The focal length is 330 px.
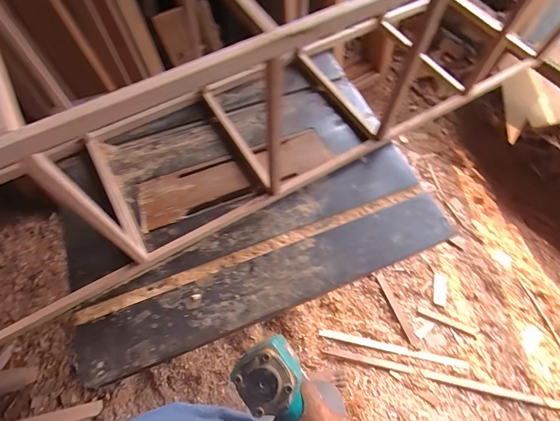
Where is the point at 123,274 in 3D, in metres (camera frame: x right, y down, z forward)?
(-0.305, 0.125, 0.643)

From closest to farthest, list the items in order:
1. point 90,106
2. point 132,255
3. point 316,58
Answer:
1. point 90,106
2. point 132,255
3. point 316,58

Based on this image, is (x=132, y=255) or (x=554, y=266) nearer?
(x=132, y=255)

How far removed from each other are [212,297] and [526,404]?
4.138 feet

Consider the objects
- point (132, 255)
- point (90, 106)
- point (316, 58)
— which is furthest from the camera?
point (316, 58)

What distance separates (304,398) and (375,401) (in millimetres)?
958

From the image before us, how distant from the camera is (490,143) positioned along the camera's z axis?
1631 mm

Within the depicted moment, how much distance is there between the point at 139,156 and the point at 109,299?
1.128 feet

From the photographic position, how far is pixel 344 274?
0.662 meters

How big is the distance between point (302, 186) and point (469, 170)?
133.4 cm

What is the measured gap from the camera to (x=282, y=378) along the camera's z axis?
32.5 cm

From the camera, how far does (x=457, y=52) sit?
182.2 cm

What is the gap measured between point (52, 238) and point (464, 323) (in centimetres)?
175.8

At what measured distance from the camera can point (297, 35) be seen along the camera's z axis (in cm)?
40.1

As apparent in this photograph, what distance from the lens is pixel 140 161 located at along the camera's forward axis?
793 millimetres

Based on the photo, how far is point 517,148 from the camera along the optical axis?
1543mm

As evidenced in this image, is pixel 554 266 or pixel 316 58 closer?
pixel 316 58

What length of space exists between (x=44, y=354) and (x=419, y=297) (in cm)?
147.5

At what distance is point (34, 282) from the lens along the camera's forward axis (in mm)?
1359

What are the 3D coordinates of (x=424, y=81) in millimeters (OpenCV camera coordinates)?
(841, -752, 1922)

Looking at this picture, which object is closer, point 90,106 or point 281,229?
point 90,106

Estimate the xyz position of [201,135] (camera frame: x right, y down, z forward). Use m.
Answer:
(-0.198, -0.188, 0.827)

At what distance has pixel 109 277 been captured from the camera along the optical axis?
0.634 m
